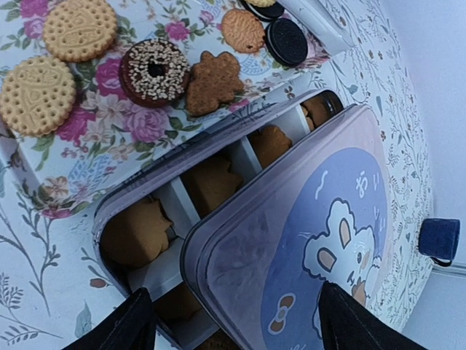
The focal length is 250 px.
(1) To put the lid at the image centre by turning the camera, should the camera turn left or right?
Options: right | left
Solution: right
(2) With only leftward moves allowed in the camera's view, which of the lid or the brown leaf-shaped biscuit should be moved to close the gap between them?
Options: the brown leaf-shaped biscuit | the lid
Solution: the lid
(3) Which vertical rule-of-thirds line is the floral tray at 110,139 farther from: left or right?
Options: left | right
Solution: right
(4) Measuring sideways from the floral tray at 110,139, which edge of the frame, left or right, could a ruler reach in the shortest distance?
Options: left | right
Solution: left
